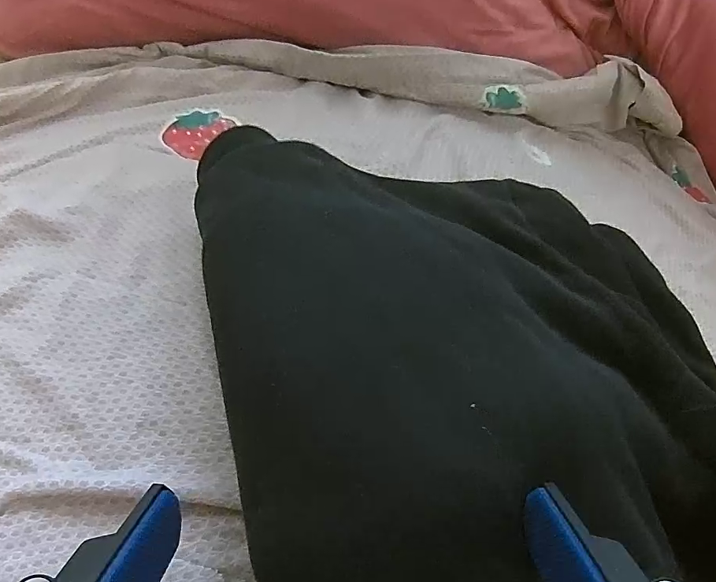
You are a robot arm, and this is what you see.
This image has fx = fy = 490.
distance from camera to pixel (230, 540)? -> Looks like 5.5 in.
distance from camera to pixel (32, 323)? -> Looks like 7.4 in.
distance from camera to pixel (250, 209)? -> Looks like 7.1 in.
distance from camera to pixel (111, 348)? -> Looks like 7.4 in.
